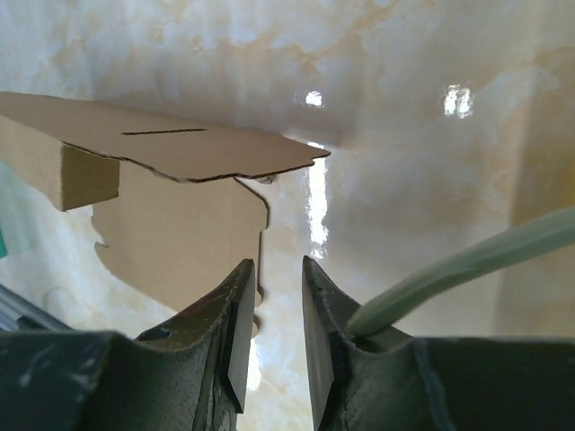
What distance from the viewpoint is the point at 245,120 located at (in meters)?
0.17

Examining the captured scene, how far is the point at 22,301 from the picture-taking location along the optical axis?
479 mm

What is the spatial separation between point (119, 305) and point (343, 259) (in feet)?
0.78

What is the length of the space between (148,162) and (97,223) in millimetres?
207

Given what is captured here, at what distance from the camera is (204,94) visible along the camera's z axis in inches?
7.03

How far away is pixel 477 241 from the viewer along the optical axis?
127 mm

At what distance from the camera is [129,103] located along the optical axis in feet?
0.70

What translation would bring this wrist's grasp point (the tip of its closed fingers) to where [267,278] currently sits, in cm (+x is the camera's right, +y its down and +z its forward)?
(-0.7, 1.3, 4.6)

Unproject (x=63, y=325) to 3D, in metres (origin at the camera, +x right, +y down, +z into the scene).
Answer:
(-0.266, 0.127, 0.414)

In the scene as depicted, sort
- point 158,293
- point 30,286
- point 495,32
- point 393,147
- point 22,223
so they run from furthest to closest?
1. point 30,286
2. point 22,223
3. point 158,293
4. point 393,147
5. point 495,32

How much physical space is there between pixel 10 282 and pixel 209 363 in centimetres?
56.8

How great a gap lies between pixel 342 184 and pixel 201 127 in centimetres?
7.1

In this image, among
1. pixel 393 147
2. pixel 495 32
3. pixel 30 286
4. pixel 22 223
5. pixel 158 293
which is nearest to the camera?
pixel 495 32

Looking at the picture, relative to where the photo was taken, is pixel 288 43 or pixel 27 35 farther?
pixel 27 35

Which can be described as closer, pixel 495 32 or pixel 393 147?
pixel 495 32

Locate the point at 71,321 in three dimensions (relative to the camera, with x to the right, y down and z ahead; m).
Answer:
(-0.244, 0.116, 0.394)

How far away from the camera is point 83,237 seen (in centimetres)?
30.9

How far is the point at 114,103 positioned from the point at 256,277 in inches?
5.63

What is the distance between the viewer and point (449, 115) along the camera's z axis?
0.392 feet

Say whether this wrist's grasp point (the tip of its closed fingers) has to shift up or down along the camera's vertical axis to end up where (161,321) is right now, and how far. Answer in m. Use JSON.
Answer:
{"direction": "down", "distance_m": 0.061}

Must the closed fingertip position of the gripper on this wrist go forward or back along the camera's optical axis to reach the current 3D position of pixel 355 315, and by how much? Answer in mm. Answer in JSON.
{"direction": "back", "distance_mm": 62}

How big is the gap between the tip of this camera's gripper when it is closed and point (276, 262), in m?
0.04

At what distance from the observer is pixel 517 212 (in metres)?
0.12

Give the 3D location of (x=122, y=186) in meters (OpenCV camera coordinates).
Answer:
(-0.114, -0.022, 0.241)

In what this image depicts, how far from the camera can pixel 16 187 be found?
35.9 cm

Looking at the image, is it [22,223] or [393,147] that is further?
[22,223]

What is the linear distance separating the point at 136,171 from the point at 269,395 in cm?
17.0
